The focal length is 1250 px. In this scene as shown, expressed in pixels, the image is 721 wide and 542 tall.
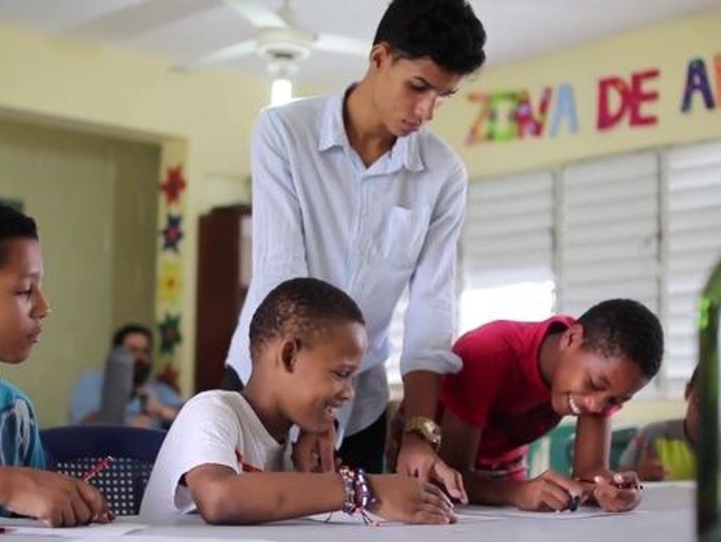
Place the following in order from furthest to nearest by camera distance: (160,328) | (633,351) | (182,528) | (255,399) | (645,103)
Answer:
(160,328) → (645,103) → (633,351) → (255,399) → (182,528)

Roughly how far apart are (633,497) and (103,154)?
5.85m

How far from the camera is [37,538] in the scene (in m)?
1.13

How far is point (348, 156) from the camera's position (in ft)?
6.41

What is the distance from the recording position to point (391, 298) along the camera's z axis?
1.99m

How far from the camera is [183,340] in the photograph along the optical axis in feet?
21.9

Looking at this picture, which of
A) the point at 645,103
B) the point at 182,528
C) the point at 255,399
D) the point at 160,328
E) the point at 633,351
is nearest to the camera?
the point at 182,528

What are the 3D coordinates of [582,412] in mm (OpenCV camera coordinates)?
(357, 227, 2023)

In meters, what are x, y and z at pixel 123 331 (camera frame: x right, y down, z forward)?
(-1.21, 0.31, 6.34)

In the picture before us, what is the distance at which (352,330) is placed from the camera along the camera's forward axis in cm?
164

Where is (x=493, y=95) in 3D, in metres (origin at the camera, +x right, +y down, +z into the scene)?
(0.67, -0.88, 6.31)

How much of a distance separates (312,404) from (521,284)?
4.53 meters

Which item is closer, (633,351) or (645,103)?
(633,351)

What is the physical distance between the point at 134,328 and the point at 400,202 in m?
4.54

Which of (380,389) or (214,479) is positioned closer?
(214,479)

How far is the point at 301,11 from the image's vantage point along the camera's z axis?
5573mm

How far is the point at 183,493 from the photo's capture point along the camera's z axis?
147cm

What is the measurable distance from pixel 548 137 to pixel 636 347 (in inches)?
163

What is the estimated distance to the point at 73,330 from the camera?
7072mm

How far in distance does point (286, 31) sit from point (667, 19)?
75.7 inches

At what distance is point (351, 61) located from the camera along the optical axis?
640 centimetres

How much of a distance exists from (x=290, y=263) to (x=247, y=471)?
1.48 ft

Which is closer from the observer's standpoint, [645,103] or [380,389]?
[380,389]
